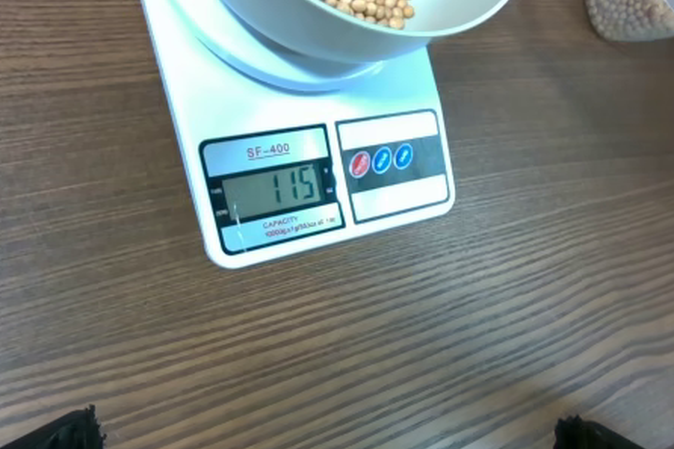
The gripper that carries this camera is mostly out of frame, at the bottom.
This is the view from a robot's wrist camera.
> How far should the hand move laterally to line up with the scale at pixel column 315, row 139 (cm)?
1.4 cm left to line up with the scale at pixel column 315, row 139.
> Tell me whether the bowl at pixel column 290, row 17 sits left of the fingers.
yes
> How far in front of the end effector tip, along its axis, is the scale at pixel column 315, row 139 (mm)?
It's 185 mm.
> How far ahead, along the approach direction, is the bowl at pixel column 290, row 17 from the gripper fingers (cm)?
I'd say 13.6 cm.
